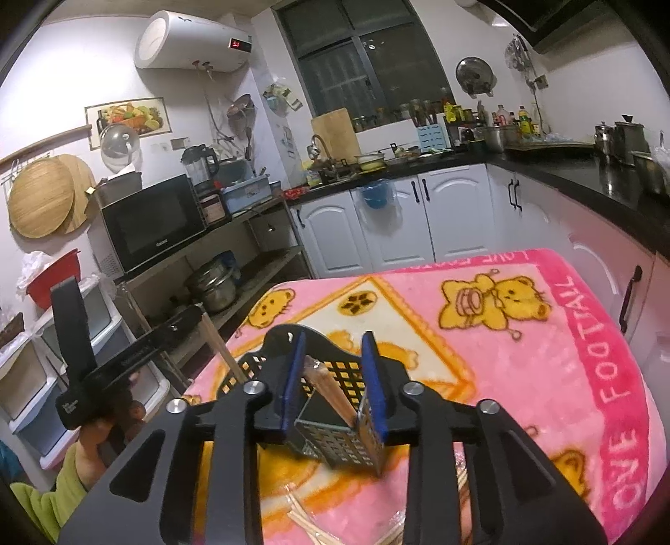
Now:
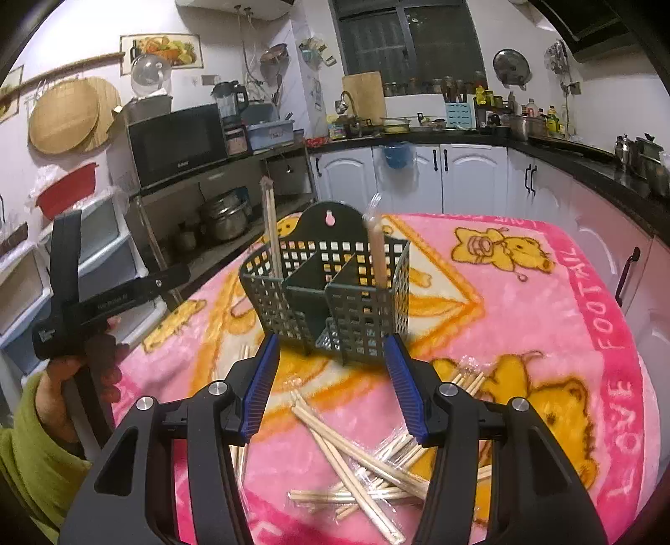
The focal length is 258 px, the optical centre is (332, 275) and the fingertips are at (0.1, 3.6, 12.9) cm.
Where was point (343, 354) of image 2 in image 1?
[329, 461]
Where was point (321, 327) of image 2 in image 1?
[302, 441]
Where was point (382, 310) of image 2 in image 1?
[354, 440]
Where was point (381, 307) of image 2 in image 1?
[352, 438]
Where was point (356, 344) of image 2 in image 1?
[338, 456]
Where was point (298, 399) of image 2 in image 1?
[293, 503]
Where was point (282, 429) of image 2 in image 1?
[283, 529]
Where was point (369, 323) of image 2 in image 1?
[344, 445]
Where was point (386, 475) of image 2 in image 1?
out of view
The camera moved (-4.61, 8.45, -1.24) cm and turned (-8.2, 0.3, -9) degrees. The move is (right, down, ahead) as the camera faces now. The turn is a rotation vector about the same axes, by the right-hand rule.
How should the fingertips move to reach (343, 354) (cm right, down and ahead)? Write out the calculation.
In image 1: (329, 461)
Lens distortion: too large to triangulate
Estimated depth ≈ 27.5 cm
Right of the camera ≈ 1.2 cm
Down from the camera ≈ 8.7 cm
Offset = (right, down, depth) - fingertips = (1.2, 8.7, 27.5) - (0.1, 3.6, 12.9) = (1.1, 5.1, 14.6) cm
If I closed now, would that point be between the fingertips? no
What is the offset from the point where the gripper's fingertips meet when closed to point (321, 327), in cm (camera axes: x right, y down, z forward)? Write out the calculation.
In image 1: (302, 441)
Lens distortion: too large to triangulate
Estimated depth ≈ 29.9 cm
Right of the camera = (x - centre x) * depth / focal length = (321 - 332) * 29.9 / 258 = -1.3 cm
Down from the camera = (y - centre y) * depth / focal length = (327 - 275) * 29.9 / 258 = 6.0 cm
Offset = (right, down, depth) - fingertips = (-1.3, 6.0, 29.9) - (0.1, 3.6, 12.9) = (-1.4, 2.4, 17.0) cm
If I closed now, would that point be between the fingertips? no
